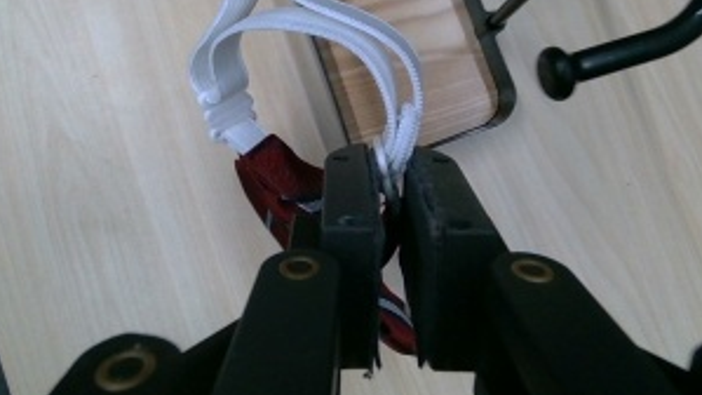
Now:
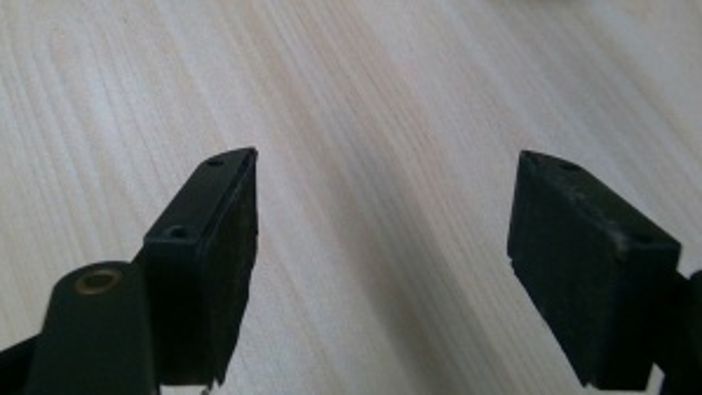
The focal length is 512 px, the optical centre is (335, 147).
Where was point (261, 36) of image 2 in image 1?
[203, 234]
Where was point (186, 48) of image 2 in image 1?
[160, 233]
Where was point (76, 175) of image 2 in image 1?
[89, 294]
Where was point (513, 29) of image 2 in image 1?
hidden
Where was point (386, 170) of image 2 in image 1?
hidden
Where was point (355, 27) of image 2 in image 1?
[254, 238]
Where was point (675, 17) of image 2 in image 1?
hidden
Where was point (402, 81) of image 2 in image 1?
hidden
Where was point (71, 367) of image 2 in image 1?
on the gripper
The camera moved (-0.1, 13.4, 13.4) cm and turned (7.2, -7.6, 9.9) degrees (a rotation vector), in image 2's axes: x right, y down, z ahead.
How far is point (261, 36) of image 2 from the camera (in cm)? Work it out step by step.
Same point in image 1: (203, 234)
Lens distortion: small
Corrected for the turn = (203, 234) rotated by (-7.2, 7.6, -9.9) degrees = (293, 315)
Shift in y = 315 − 36 = 279 px
Pixels from centre = 315 − 147 = 168 px
Depth = (focal length × move down − pixels from centre × move ahead) ÷ shift = (512 × 13.4 − 168 × 13.4) ÷ 279 = (6860.8 − 2251.2) ÷ 279 = 4609.6 ÷ 279 = 16.5 cm
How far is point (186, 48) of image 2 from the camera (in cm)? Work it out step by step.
Same point in image 1: (160, 233)
Lens distortion: small
Corrected for the turn = (160, 233) rotated by (-7.2, 7.6, -9.9) degrees = (251, 320)
Shift in y = 320 − 48 = 272 px
Pixels from centre = 320 − 147 = 173 px
Depth = (focal length × move down − pixels from centre × move ahead) ÷ shift = (512 × 13.4 − 173 × 13.4) ÷ 272 = (6860.8 − 2318.2) ÷ 272 = 4542.6 ÷ 272 = 16.7 cm
